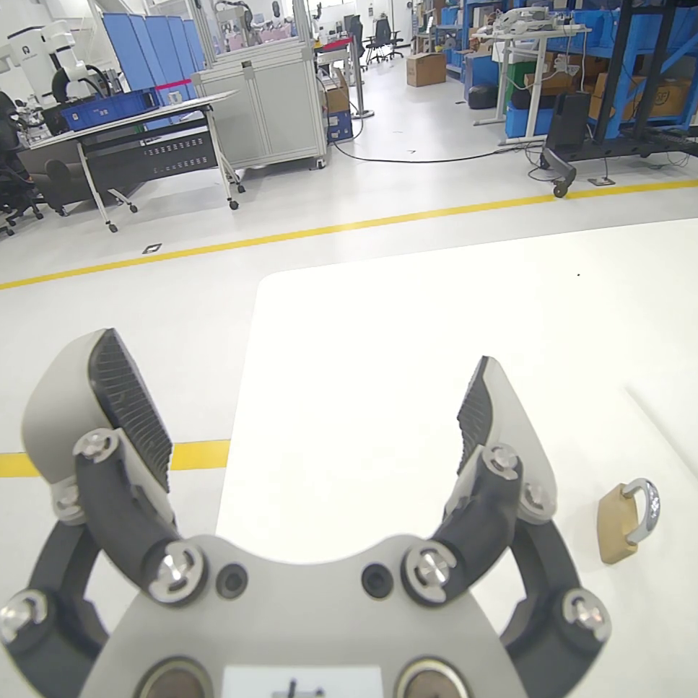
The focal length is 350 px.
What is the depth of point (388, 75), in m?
5.23
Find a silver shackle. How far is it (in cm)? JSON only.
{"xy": [650, 502], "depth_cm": 18.8}
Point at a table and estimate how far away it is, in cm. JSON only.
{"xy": [369, 338], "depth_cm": 39.3}
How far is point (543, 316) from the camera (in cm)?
37.3
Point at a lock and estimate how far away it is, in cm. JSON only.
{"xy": [619, 533], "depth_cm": 20.6}
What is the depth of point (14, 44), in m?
2.51
